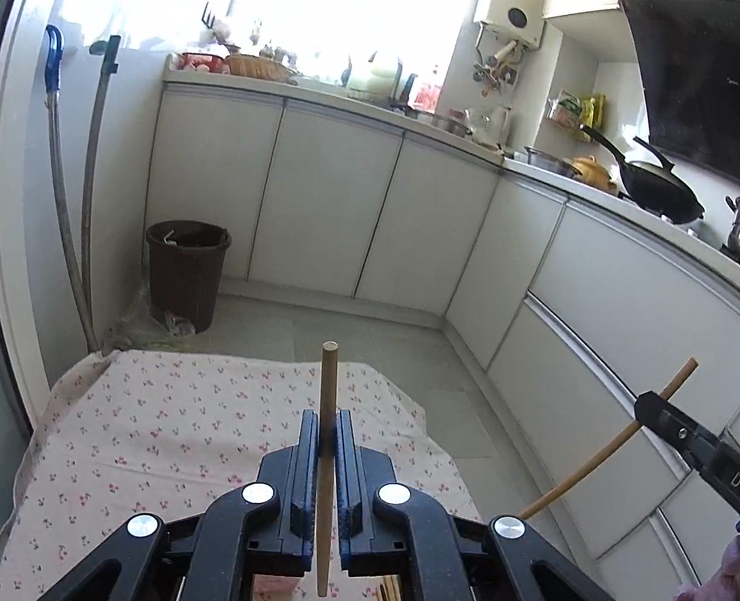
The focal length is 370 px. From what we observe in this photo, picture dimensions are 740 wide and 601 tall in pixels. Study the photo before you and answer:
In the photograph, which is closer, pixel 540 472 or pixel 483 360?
pixel 540 472

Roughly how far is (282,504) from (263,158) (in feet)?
3.865

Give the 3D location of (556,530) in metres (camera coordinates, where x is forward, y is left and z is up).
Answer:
(0.762, -0.527, -0.596)

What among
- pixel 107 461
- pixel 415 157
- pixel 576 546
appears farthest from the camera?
pixel 415 157

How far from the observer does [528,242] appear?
3.631 feet

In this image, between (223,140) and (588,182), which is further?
(588,182)

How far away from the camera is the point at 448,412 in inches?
43.55

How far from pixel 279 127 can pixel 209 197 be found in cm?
32.4

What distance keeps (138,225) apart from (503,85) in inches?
70.71

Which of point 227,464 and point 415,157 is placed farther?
point 415,157

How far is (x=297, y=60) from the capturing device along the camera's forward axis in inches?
56.63

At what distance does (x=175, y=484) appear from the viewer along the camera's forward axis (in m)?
0.360

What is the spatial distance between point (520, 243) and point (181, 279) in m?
1.048

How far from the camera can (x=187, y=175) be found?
1049 mm

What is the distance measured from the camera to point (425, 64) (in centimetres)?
155.9

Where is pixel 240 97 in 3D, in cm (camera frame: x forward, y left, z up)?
(97.9, 38.0, 64.6)

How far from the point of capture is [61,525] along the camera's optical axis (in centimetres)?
23.8

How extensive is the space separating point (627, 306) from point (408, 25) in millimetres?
1610

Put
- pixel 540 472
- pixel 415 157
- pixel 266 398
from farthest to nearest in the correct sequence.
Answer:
1. pixel 415 157
2. pixel 540 472
3. pixel 266 398

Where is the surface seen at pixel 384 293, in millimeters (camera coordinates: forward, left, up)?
(1437, -57, 29)

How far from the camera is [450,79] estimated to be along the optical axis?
1577 mm

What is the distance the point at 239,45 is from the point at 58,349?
1497 mm

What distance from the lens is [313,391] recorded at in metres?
0.598
